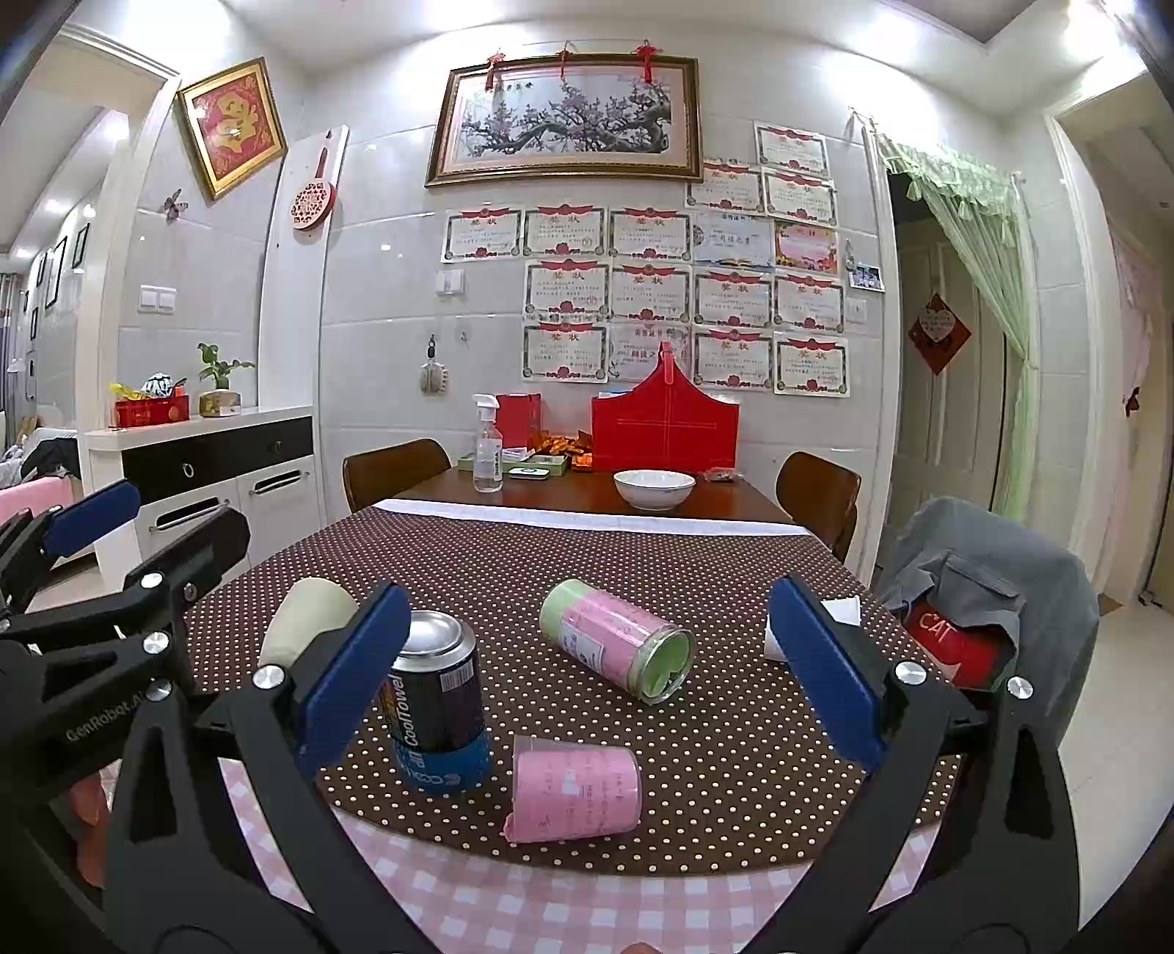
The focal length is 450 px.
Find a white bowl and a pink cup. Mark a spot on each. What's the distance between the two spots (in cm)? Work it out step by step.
White bowl: pixel (654, 489), depth ≈ 87.6 cm
Pink cup: pixel (577, 789), depth ≈ 18.7 cm
Difference in the image plane ≈ 16.8 cm
Depth difference = 87.6 - 18.7 = 68.9 cm
Distance = √(difference in the image plane² + depth difference²) = √(16.8² + 68.9²) = 70.9 cm
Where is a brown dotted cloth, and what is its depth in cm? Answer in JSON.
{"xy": [529, 566], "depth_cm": 61.3}
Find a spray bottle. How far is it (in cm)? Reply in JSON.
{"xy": [489, 456], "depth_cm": 101.7}
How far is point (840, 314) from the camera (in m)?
1.356
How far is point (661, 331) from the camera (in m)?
1.422
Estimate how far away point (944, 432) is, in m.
1.829
